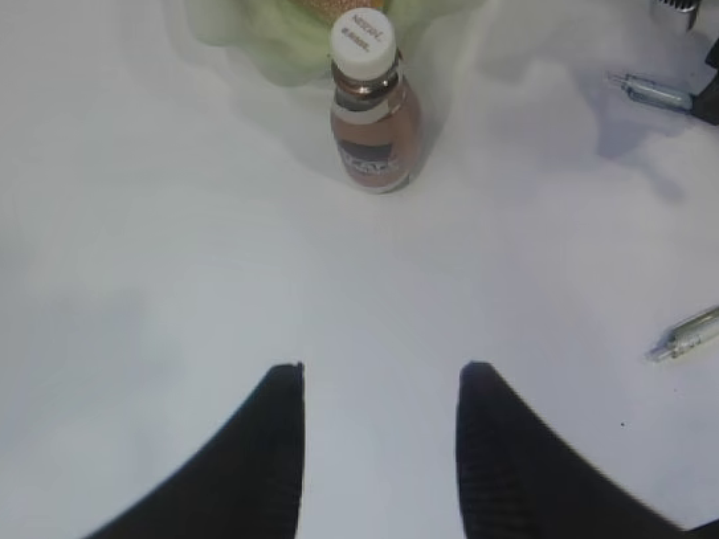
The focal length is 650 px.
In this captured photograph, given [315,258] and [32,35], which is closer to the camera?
[315,258]

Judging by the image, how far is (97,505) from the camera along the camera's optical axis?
0.442 metres

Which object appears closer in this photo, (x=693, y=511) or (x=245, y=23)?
(x=693, y=511)

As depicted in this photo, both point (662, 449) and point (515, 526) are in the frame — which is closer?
point (515, 526)

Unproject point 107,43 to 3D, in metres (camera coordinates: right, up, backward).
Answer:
(-0.199, 0.179, -0.514)

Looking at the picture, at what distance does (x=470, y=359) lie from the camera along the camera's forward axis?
0.433 metres

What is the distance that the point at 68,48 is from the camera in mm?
517

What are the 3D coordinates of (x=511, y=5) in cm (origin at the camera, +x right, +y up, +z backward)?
(11.5, 19.8, -48.3)

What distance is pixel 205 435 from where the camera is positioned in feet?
1.454

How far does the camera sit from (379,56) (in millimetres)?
310

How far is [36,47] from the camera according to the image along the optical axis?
20.51 inches

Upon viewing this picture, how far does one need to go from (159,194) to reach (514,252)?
260 mm

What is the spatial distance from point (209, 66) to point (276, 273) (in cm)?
17.4

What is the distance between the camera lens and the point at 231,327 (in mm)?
456

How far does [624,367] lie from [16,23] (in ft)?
1.737

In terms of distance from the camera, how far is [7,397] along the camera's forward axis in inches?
18.28

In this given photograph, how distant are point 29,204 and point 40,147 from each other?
0.046 m
